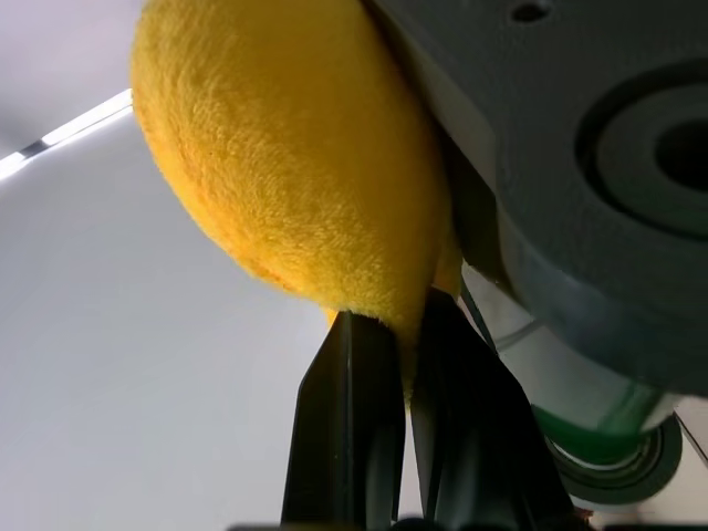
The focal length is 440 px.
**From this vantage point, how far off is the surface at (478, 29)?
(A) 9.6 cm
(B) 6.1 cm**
B

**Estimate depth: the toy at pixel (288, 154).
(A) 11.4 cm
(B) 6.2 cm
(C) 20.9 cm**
B

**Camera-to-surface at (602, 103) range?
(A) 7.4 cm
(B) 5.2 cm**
B

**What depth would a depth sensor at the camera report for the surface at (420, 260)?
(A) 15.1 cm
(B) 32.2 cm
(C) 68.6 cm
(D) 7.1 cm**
D

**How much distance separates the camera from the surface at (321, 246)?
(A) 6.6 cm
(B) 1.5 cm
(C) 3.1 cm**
A

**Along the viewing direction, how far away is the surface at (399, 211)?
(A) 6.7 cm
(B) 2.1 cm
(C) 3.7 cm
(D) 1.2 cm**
A

